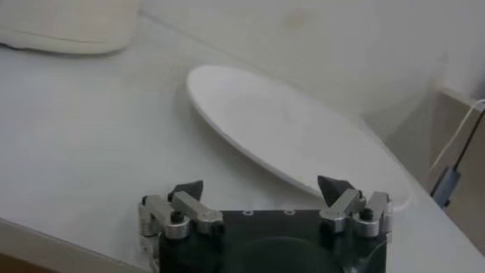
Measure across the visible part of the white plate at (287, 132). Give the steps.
Real span: about 29.0 cm
Edges: (189, 76), (408, 203)
Span in pixels = sqrt((408 - 189)^2 + (203 - 76)^2) = 253 px
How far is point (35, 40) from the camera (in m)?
0.284
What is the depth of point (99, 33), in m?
0.332
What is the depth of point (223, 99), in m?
0.385
